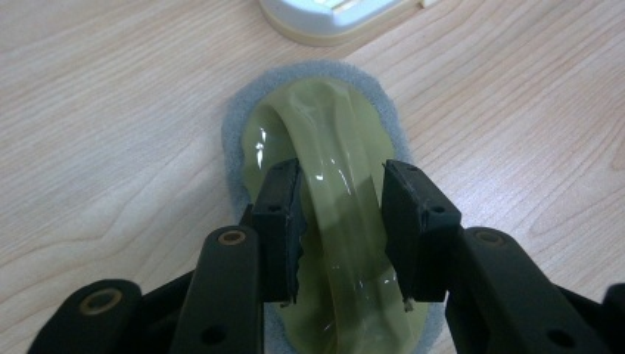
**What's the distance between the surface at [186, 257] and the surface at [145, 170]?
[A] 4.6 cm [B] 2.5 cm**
A

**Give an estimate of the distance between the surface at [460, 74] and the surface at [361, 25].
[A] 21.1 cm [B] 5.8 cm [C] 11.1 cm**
B

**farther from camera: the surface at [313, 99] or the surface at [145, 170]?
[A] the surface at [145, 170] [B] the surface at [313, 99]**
A

